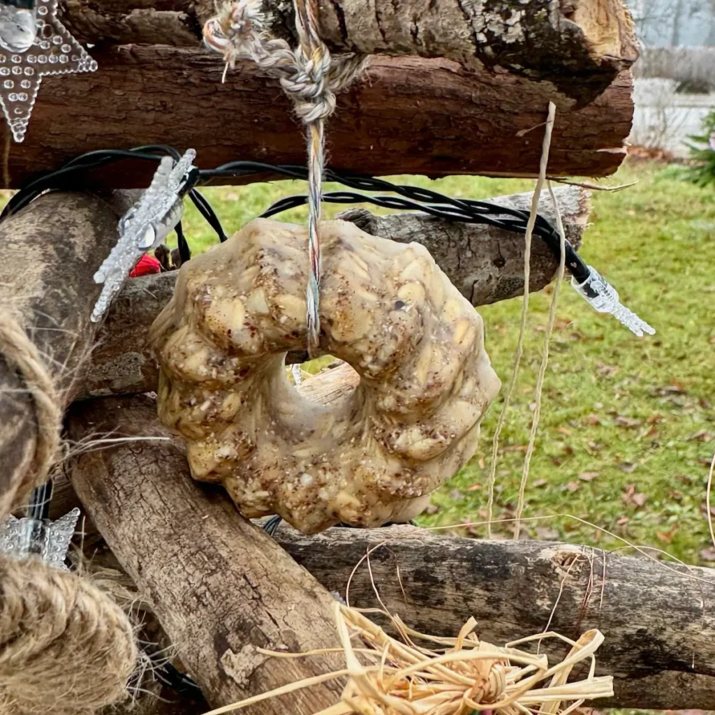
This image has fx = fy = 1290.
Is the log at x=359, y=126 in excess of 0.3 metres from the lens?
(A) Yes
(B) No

A

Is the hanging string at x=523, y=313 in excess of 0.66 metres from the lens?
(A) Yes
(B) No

B

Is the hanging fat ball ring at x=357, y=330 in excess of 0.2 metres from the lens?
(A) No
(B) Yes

B

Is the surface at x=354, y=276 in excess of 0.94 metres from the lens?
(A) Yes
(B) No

B

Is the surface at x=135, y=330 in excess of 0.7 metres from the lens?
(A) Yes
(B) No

B

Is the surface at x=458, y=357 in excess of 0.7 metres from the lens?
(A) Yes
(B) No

B

